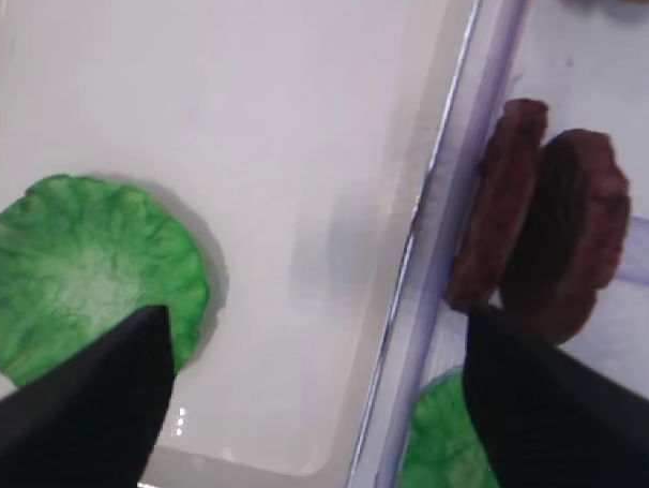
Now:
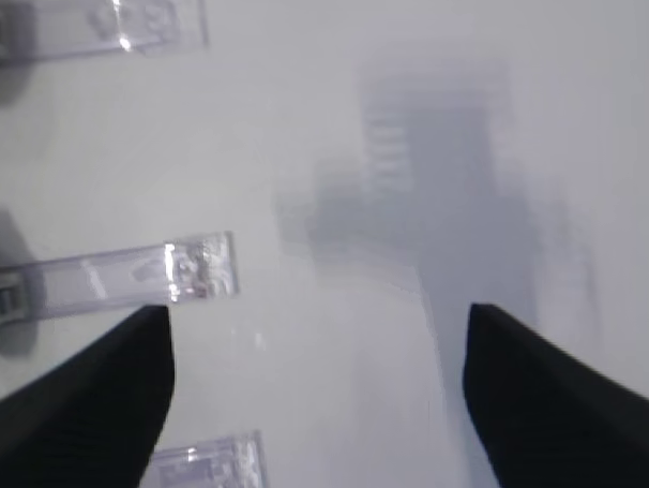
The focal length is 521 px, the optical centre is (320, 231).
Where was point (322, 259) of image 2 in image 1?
out of view
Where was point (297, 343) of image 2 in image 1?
out of view
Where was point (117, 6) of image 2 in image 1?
out of view
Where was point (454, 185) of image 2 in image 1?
out of view
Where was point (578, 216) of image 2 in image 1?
out of view
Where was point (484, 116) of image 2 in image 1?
out of view
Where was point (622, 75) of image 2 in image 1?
out of view
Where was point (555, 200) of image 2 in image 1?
out of view
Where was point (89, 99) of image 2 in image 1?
out of view
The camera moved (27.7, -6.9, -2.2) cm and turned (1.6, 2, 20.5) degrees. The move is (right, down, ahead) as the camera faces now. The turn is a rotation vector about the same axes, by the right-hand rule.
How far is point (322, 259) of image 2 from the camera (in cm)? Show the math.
Match in image 1: out of view, so can't triangulate
Depth by eye ≈ 30.7 cm
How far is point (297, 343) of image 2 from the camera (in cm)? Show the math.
Match in image 1: out of view, so can't triangulate
Depth by eye ≈ 31.2 cm
